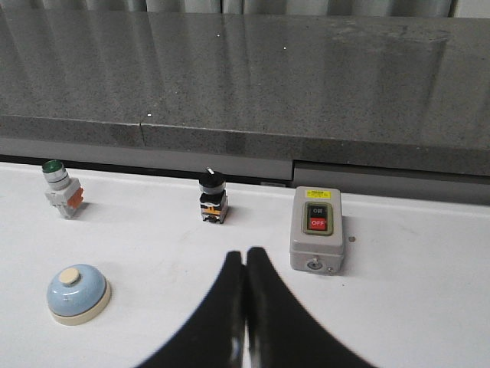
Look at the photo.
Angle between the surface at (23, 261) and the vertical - 90 deg
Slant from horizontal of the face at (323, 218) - 1 deg
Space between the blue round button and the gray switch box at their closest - 20 cm
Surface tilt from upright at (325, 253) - 2 deg
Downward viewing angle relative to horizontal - 38 deg
